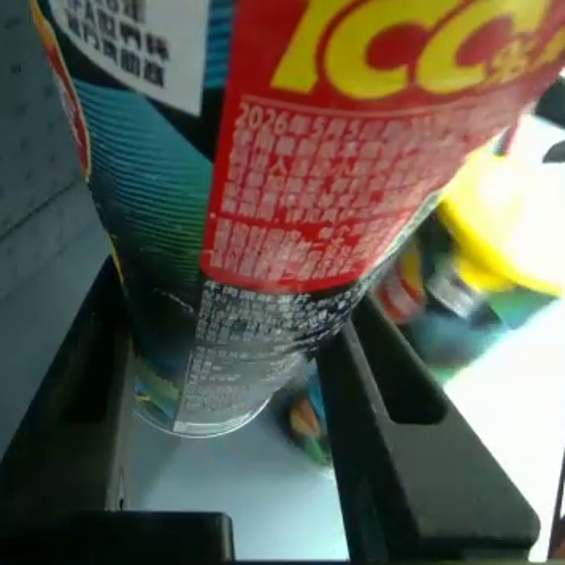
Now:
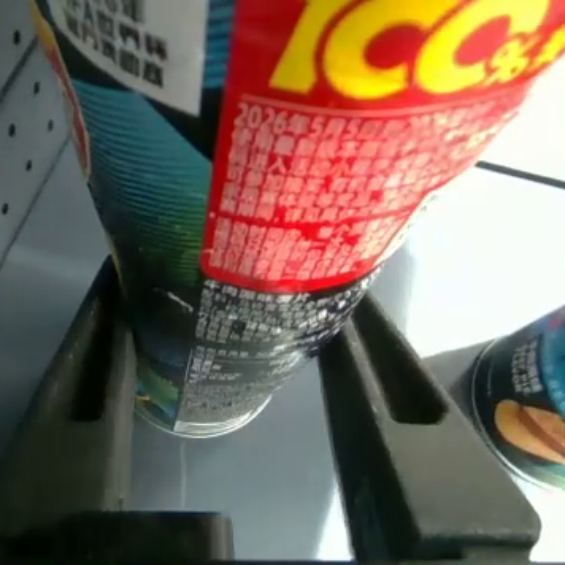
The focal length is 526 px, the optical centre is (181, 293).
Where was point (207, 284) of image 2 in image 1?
on the gripper
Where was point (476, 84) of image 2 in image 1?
on the gripper
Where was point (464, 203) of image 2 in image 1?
hidden
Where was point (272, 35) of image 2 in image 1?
on the gripper
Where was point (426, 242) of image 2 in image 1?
hidden
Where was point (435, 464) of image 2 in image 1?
on the gripper
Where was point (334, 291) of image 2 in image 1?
on the gripper
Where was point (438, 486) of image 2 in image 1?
on the gripper
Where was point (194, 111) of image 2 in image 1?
on the gripper
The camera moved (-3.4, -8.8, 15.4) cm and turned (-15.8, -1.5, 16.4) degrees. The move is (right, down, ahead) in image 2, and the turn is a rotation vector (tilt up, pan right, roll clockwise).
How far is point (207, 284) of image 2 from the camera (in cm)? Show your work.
Same point in image 1: it moves with the camera, so can't triangulate
Depth by eye ≈ 7.1 cm
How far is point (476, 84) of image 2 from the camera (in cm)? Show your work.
Same point in image 1: it moves with the camera, so can't triangulate
Depth by eye ≈ 4.4 cm
